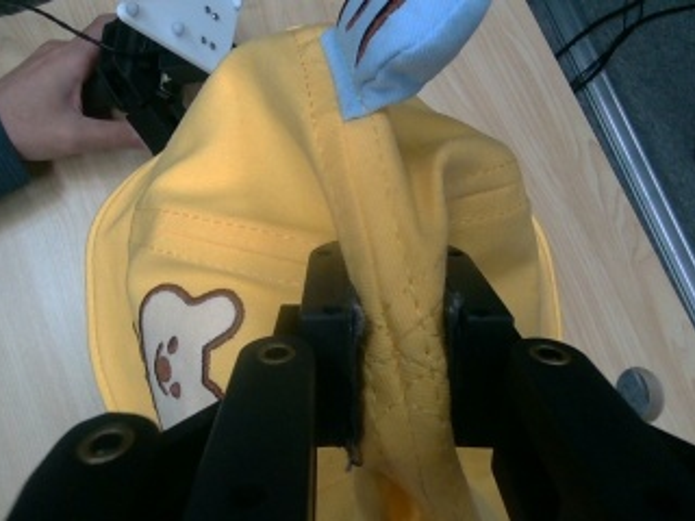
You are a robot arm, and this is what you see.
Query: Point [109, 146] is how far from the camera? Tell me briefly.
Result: 355mm, roughly.
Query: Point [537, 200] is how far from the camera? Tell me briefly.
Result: 447mm, roughly.
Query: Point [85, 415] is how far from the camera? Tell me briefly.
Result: 347mm, roughly.
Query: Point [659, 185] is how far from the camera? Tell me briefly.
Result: 1198mm, roughly.
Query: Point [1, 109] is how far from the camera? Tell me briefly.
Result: 322mm, roughly.
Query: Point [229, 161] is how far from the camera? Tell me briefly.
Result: 124mm, roughly.
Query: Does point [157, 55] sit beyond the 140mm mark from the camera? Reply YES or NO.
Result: YES
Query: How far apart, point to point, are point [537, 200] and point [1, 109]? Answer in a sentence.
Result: The distance is about 441mm.
